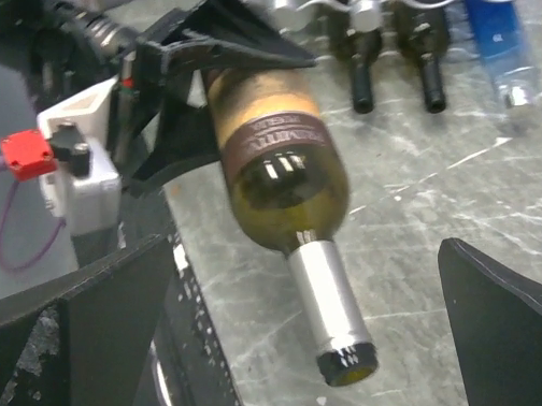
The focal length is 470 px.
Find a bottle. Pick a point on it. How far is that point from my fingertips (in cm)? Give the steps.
Where the fingertips would meet: at (301, 247), depth ≈ 14.9 cm
Bottle: at (286, 180), depth ≈ 25.6 cm
Forward = object depth - fingertip depth = 25.6 - 14.9 = 10.7 cm
Right of the fingertips ≈ -1.2 cm
Down from the fingertips ≈ -2.3 cm
Straight-line distance = √(forward² + right² + down²) = √(10.7² + (-1.2)² + (-2.3)²) = 11.0 cm
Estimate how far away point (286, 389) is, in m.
0.474
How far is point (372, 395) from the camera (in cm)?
46.7
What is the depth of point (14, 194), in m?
0.594
